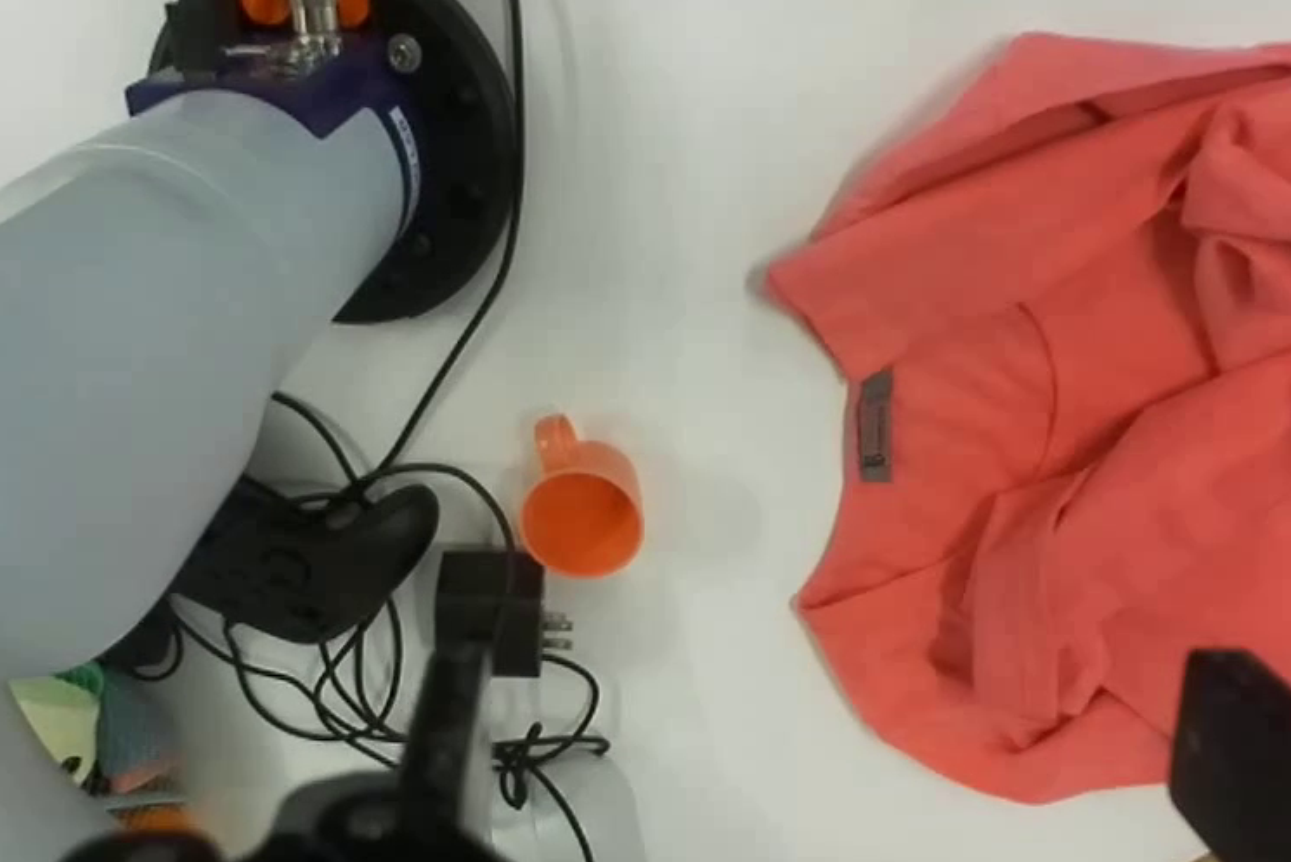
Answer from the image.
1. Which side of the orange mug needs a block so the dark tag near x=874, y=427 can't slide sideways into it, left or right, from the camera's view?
right
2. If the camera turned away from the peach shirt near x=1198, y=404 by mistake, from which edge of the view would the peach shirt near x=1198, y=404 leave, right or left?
right
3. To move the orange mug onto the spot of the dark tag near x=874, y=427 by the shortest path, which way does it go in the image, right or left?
right
